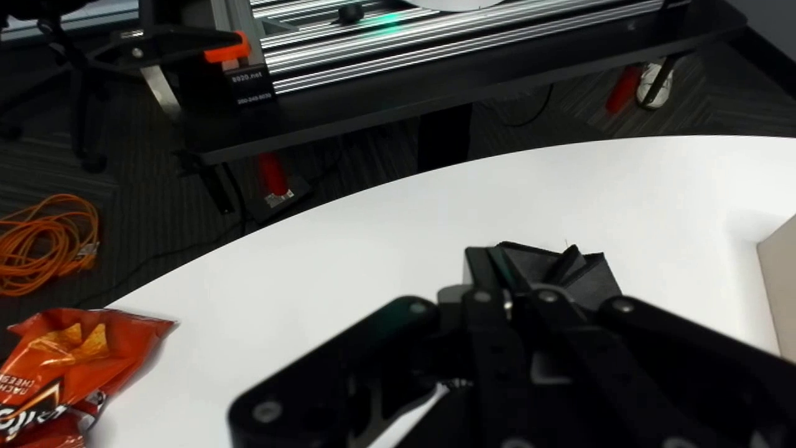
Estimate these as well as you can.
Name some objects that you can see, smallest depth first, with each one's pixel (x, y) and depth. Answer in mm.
- red chip bag: [66, 364], 359 mm
- black cloth: [589, 279], 382 mm
- orange extension cord: [57, 236], 1307 mm
- black office chair: [74, 68], 1503 mm

